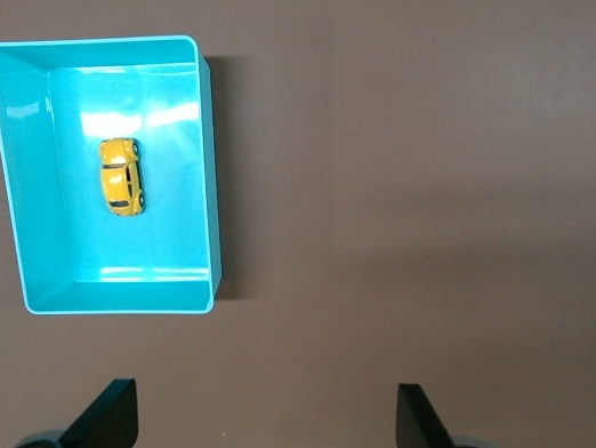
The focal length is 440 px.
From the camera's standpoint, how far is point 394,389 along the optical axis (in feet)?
2.160

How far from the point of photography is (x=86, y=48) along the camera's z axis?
0.512 meters

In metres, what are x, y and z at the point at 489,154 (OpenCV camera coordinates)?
(0.256, -0.092, 0.596)

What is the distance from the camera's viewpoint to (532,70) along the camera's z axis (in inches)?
22.67

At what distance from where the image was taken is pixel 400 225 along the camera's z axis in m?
0.615

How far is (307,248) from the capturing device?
2.048 feet

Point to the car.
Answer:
(120, 175)

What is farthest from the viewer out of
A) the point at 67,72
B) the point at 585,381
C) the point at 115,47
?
the point at 585,381

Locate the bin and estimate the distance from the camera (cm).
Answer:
[207, 181], 53.4 cm

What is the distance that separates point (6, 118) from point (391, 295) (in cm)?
54.0

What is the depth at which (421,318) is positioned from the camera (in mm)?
637

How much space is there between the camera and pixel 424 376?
654mm

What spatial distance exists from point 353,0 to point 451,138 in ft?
0.713

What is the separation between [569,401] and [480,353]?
161mm

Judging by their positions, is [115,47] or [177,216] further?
[177,216]

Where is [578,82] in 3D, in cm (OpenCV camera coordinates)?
(36.3, -18.2, 57.7)

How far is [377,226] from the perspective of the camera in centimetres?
61.6

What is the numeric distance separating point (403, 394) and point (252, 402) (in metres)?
0.584

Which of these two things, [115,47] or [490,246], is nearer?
[115,47]
